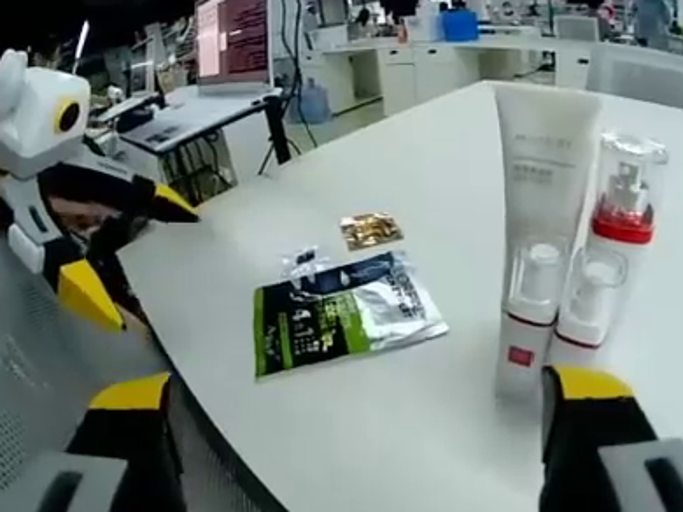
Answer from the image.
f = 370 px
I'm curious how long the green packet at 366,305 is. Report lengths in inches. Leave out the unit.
6.2
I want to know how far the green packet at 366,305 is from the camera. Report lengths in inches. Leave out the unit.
12.5
